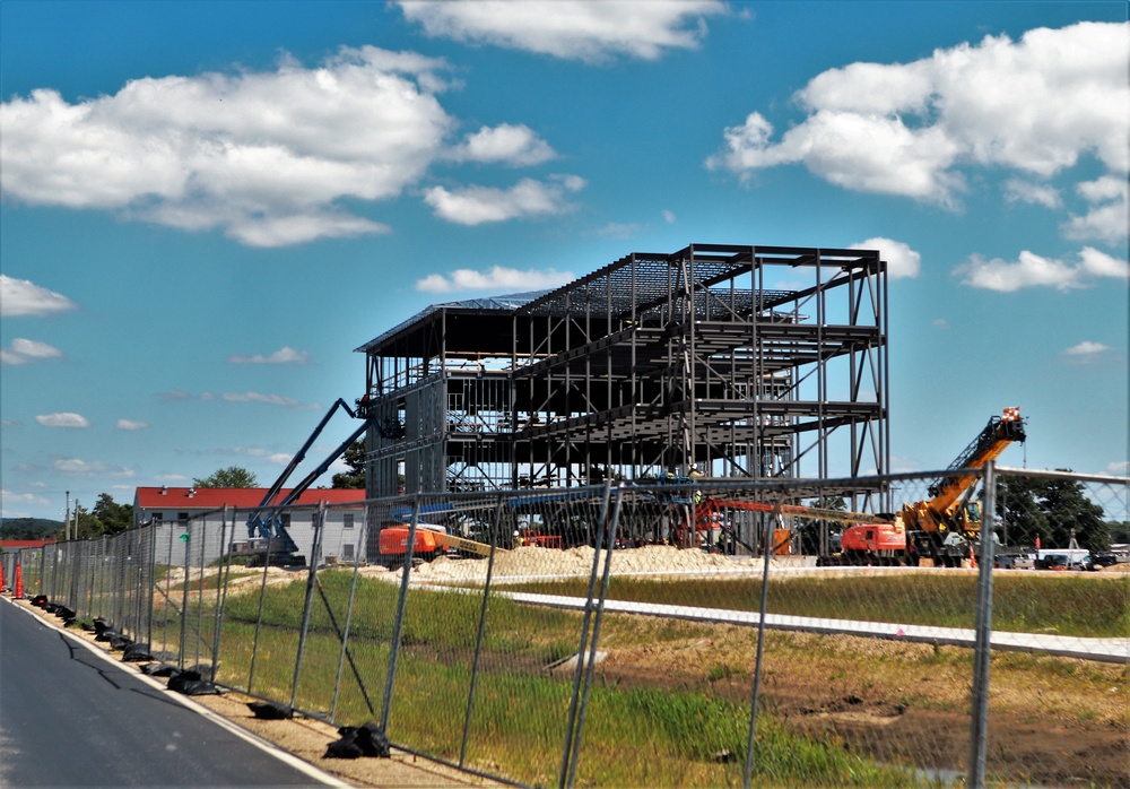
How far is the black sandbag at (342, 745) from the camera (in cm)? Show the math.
Edge pixels: (323, 753), (362, 753)
Actual span: about 35.2 cm
Apparent span = 362 - 323 = 39 px
Focal length: about 1240 px
Depth = focal length * actual span / apparent span = 1240 * 35.2 / 39 = 1119.2 cm
